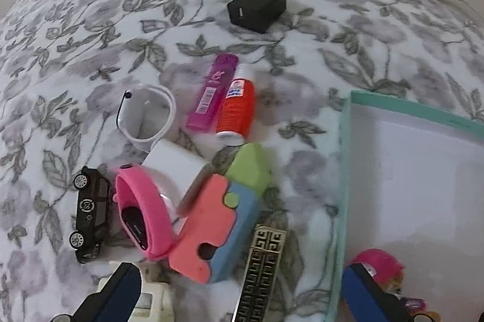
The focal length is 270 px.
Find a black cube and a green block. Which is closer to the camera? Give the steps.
Black cube: pixel (259, 6), depth ≈ 21.7 cm
Green block: pixel (249, 169), depth ≈ 18.9 cm
Depths: 18.9 < 21.7
Closer: green block
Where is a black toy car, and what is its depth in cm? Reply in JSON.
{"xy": [91, 185], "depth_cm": 18.4}
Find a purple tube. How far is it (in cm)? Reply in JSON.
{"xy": [217, 81], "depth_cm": 21.8}
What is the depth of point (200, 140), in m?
0.215
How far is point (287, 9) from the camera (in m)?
0.250
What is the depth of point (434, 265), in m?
0.167
